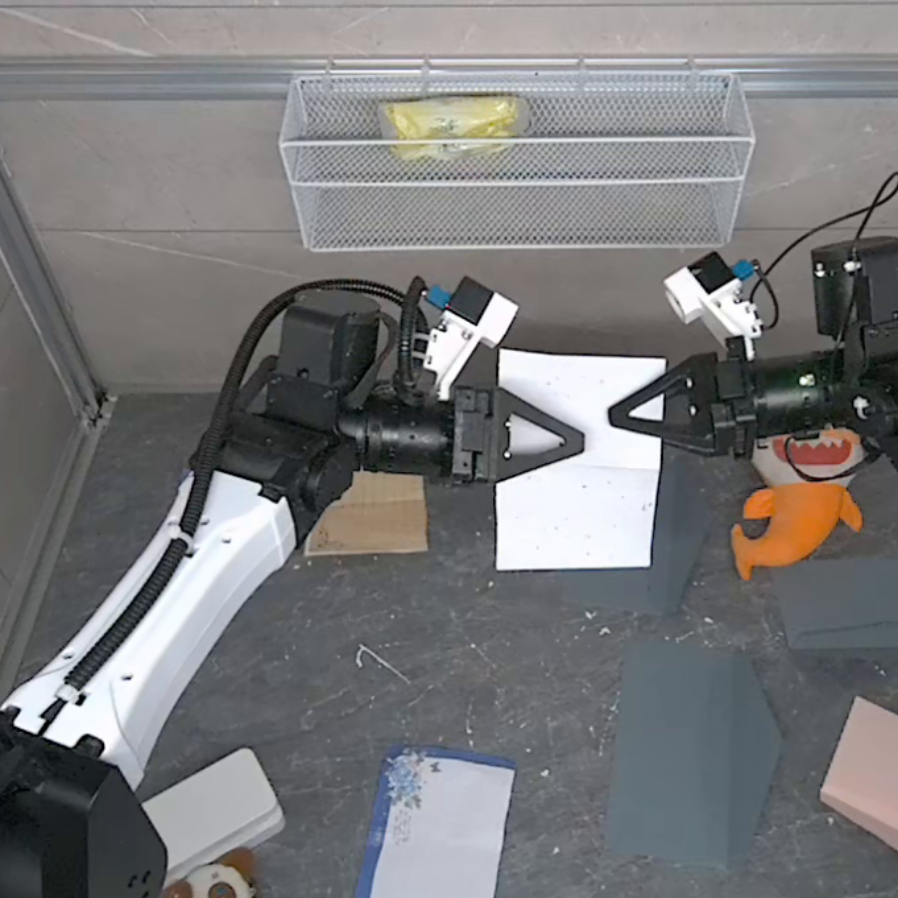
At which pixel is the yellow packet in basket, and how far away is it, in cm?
(466, 131), 85.5 cm
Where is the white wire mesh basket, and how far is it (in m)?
(442, 160), 0.907 m
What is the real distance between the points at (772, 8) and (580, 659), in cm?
65.7
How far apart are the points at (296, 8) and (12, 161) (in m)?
0.361
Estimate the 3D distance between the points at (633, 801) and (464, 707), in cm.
18.5
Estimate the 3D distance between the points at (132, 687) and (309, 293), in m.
0.294
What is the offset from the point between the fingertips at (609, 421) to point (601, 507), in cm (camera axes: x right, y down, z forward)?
-0.5, 6.4, 0.9
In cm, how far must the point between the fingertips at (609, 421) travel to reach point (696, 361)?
7.7
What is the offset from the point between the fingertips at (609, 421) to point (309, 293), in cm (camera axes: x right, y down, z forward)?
-21.1, -8.3, -6.1
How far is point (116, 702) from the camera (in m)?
0.463
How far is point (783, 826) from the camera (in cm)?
88.4
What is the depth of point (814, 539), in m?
1.045
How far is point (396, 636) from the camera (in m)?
1.006
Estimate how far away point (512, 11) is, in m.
0.897
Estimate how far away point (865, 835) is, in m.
0.864
